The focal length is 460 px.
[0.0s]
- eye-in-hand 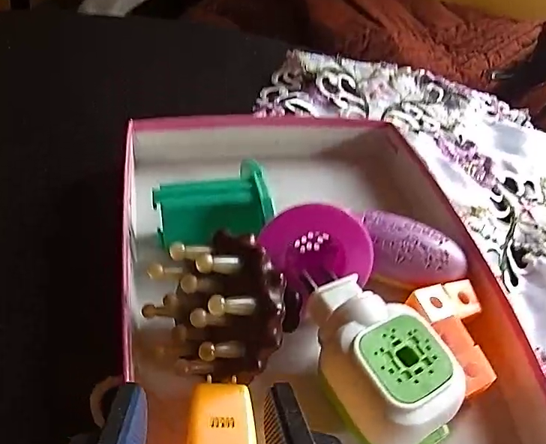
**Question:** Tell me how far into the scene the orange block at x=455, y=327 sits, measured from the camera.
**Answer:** It's about 209mm away.

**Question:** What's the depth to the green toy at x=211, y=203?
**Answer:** Estimated at 228mm.

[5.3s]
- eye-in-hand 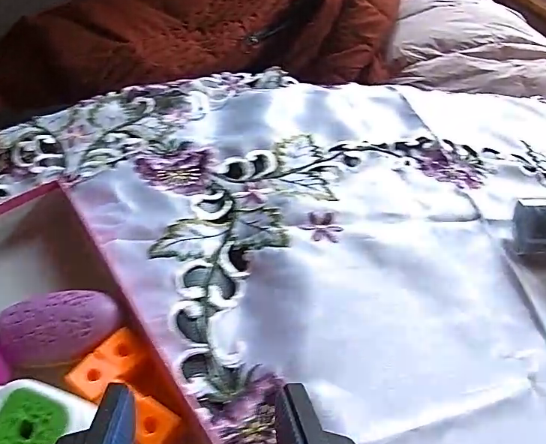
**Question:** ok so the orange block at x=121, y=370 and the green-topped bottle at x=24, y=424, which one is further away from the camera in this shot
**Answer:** Farther: the orange block

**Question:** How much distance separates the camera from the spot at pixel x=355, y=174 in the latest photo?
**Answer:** It's 359mm away.

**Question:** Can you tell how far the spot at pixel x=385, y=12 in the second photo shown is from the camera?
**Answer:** Around 678mm.

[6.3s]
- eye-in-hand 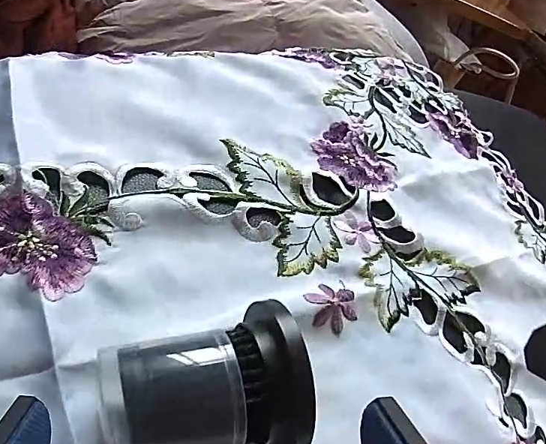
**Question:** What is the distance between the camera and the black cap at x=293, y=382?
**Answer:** The black cap at x=293, y=382 sits about 137mm away.

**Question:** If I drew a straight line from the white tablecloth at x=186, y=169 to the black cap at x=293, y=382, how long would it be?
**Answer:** 145mm or so.

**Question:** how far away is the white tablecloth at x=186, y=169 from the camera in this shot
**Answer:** Approximately 246mm.

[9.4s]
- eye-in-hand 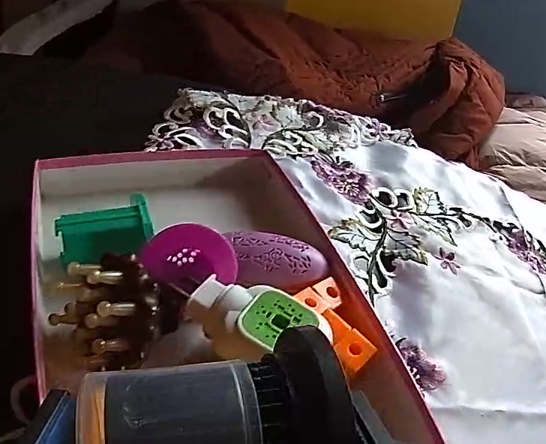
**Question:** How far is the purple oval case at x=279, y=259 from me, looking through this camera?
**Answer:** Depth: 288mm.

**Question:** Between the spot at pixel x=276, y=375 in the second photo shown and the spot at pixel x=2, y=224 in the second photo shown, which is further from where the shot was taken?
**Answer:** I think the spot at pixel x=2, y=224 in the second photo shown.

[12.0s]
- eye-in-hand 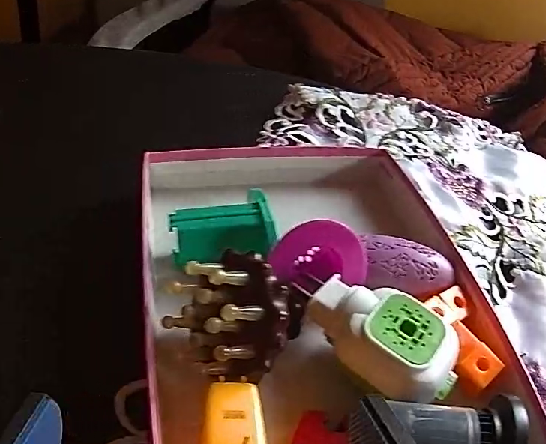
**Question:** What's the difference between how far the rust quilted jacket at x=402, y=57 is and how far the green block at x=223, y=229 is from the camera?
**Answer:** Roughly 470mm farther from the camera.

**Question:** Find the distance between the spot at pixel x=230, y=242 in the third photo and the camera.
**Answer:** It's about 226mm away.

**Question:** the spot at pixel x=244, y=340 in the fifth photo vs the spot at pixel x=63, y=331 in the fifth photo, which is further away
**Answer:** That's the spot at pixel x=63, y=331 in the fifth photo.

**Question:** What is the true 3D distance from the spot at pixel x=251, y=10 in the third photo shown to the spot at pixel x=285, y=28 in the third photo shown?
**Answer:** approx 38mm

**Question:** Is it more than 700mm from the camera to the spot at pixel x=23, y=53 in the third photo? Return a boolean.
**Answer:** False

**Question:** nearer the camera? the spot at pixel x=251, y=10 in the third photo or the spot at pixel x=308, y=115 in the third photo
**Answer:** The spot at pixel x=308, y=115 in the third photo is in front.

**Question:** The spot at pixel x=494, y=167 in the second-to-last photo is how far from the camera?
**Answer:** Roughly 745mm from the viewpoint.

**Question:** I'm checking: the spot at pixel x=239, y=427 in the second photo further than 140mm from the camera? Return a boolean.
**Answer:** True

